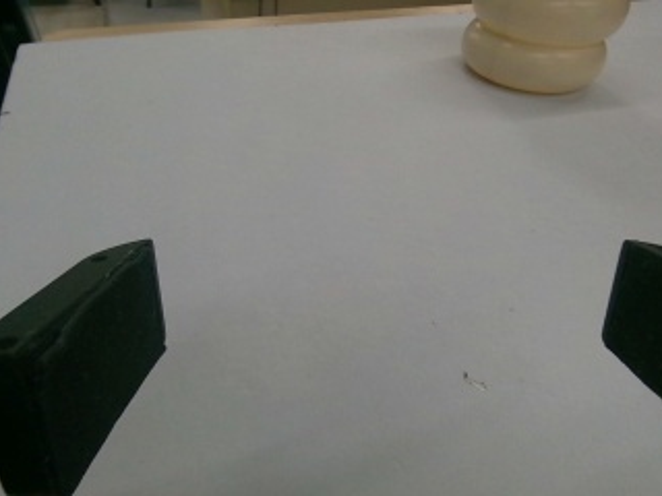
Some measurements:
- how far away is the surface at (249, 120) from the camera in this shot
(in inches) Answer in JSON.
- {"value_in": 11.0}
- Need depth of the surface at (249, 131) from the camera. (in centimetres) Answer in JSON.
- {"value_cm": 27.0}
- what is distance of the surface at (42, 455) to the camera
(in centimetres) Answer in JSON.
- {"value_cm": 5.9}
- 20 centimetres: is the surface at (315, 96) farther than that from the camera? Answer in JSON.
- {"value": true}
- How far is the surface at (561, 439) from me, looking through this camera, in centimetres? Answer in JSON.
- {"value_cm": 13.6}
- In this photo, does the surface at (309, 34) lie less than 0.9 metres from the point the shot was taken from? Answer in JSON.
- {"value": true}
